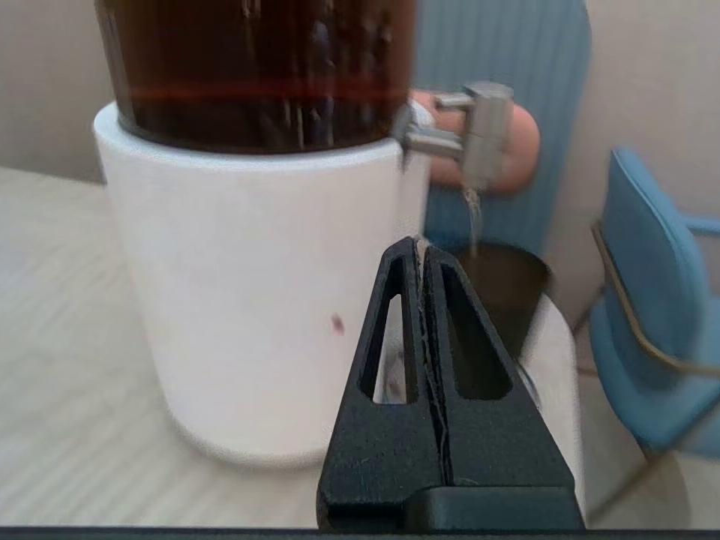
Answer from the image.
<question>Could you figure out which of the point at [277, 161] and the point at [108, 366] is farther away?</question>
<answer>The point at [108, 366]</answer>
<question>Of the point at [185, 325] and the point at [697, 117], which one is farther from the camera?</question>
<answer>The point at [697, 117]</answer>
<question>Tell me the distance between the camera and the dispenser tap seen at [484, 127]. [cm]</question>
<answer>Around 28.4 centimeters</answer>
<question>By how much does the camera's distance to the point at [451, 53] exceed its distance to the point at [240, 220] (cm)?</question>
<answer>Around 91.7 centimeters</answer>
